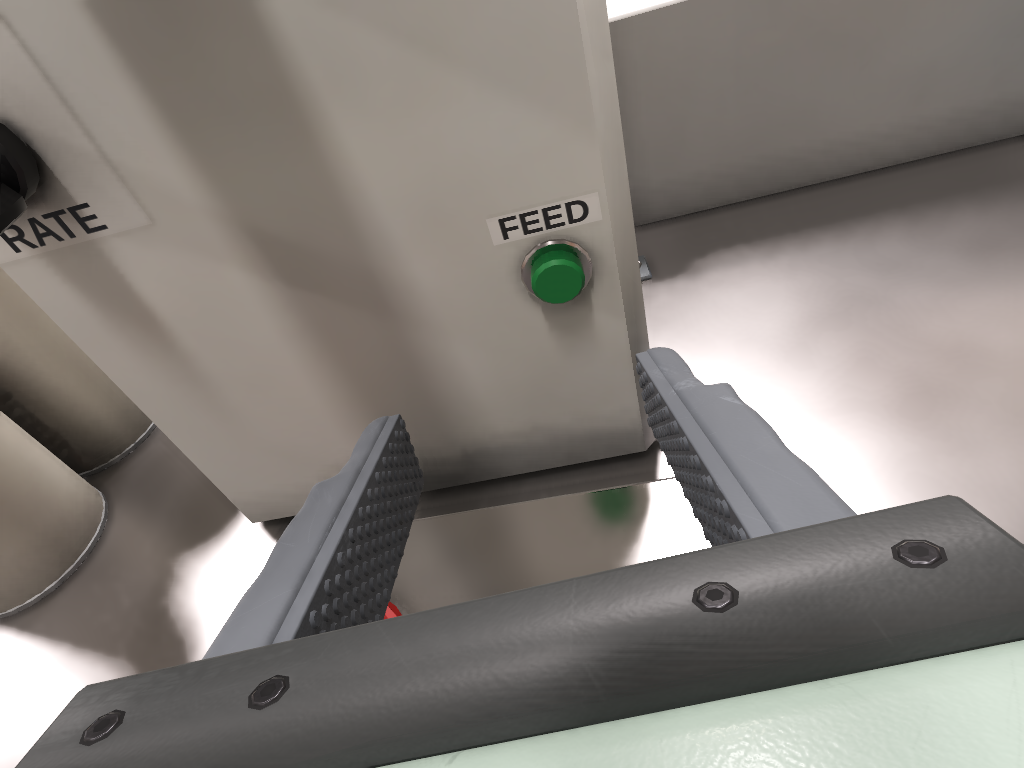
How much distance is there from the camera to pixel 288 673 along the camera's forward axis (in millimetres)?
72

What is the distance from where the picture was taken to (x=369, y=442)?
167mm

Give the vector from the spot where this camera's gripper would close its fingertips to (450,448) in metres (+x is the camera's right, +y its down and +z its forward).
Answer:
(-0.037, 0.024, 0.150)

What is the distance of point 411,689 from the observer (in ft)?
0.210

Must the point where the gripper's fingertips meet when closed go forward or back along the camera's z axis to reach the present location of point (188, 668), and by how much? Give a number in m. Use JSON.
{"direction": "back", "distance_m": 0.108}

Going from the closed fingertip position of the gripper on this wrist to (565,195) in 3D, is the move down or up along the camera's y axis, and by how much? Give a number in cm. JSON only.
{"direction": "up", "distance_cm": 8.2}

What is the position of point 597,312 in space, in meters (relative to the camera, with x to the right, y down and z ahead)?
(0.038, -0.032, 0.274)

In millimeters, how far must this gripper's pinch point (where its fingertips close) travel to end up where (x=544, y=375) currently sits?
116

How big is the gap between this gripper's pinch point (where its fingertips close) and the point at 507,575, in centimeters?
10.2

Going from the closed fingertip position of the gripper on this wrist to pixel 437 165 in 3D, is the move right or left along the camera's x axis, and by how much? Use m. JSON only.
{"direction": "left", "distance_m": 0.031}

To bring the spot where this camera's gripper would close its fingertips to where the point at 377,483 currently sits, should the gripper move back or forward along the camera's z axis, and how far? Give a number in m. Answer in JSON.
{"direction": "back", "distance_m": 0.035}

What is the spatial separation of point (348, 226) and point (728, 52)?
1.071ft

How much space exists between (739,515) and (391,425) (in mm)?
107

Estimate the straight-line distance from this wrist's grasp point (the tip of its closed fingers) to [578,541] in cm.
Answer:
9.8

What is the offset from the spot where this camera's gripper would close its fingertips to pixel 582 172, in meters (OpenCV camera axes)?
(0.022, -0.089, 0.043)

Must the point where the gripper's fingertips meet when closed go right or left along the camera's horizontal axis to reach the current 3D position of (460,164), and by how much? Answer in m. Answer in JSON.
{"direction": "left", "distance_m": 0.023}

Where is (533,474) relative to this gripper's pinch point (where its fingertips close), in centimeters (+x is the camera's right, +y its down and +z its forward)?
(0.8, 4.2, 17.8)

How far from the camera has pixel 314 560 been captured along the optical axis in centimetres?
11.7

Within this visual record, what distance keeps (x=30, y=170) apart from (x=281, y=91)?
93 millimetres

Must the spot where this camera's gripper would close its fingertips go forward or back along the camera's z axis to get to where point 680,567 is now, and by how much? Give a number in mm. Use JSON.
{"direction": "back", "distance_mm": 115}
